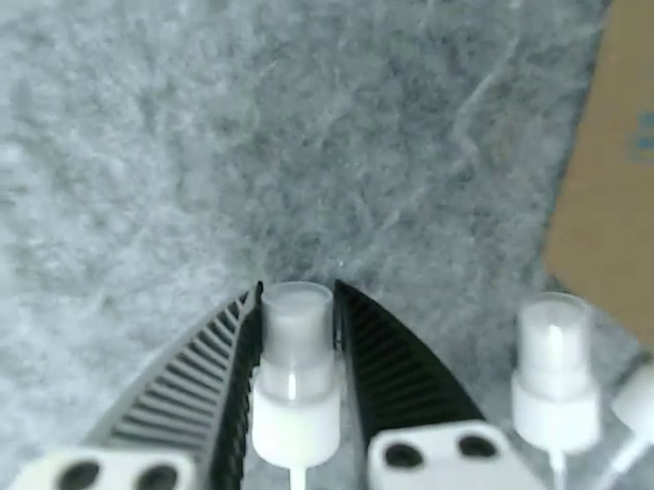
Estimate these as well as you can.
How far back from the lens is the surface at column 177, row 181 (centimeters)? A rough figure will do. 11
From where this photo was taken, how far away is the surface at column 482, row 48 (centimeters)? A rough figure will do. 10
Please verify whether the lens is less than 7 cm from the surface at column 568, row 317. no
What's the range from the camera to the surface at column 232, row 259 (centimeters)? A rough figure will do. 11
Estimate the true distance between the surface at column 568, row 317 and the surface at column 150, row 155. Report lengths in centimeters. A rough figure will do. 11
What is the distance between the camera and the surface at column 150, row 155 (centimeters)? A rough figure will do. 10
